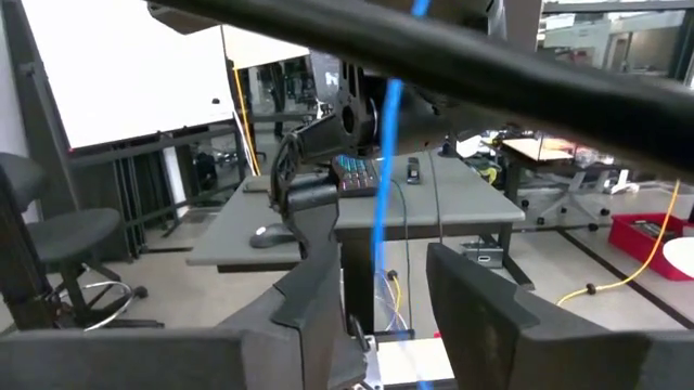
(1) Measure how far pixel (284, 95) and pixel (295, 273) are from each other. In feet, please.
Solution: 11.5 ft
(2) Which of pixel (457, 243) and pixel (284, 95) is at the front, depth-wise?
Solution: pixel (457, 243)
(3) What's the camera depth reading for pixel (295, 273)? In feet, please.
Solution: 0.3 ft
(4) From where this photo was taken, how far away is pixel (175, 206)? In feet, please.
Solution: 9.5 ft
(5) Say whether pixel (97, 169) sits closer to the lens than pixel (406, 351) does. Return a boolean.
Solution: false
